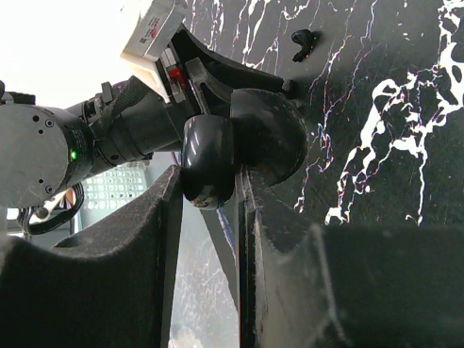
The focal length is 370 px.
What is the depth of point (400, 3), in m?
0.226
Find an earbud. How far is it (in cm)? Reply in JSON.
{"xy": [304, 42], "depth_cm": 30.6}
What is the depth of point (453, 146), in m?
0.195
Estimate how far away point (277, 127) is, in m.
0.140
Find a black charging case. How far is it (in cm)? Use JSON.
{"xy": [268, 135], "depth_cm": 14.0}
